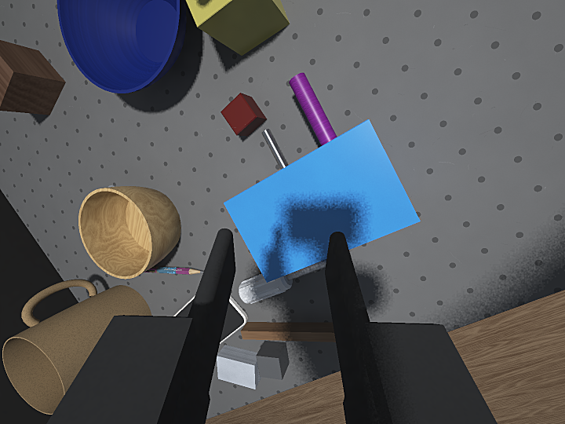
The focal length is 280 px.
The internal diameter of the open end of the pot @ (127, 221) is 10.2 cm.
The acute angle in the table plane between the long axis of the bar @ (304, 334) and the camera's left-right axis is 12 deg.
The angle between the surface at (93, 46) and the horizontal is 57 deg.
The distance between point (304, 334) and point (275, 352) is 4.9 cm.
